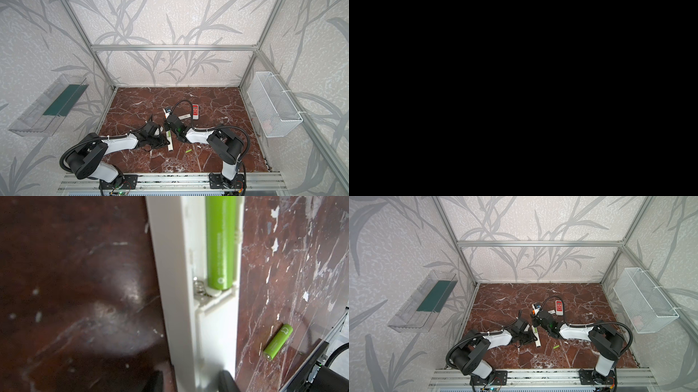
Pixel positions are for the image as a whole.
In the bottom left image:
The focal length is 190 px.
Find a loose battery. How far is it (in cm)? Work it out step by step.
Position in the image: (278, 341)
Edges: (266, 357), (290, 325)
Apparent size = sqrt((290 - 266)^2 + (357 - 325)^2) = 40 px
Actual size: about 4.3 cm
Distance from the camera = focal length * actual size / apparent size = 190 * 4.3 / 40 = 20.4 cm
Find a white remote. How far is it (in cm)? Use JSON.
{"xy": [173, 252], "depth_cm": 6.8}
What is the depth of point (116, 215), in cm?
6.3
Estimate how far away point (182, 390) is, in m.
0.101
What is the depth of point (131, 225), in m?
0.067
